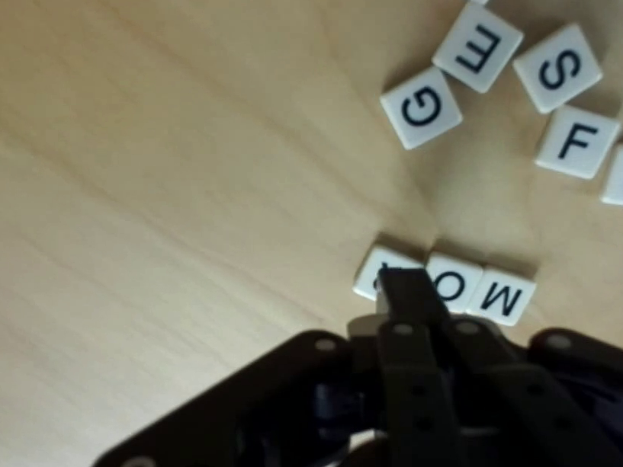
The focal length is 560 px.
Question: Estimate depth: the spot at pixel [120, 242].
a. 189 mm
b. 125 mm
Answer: a. 189 mm

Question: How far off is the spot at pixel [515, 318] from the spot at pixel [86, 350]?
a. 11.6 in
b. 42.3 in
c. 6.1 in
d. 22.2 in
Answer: c. 6.1 in

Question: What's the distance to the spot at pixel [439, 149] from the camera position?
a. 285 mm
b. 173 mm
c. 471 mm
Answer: b. 173 mm

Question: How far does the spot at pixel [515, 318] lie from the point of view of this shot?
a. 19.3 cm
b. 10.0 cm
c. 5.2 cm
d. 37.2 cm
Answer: a. 19.3 cm

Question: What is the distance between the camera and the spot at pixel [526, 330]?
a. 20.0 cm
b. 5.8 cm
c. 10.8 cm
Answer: a. 20.0 cm

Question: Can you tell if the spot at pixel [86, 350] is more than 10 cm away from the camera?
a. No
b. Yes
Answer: b. Yes

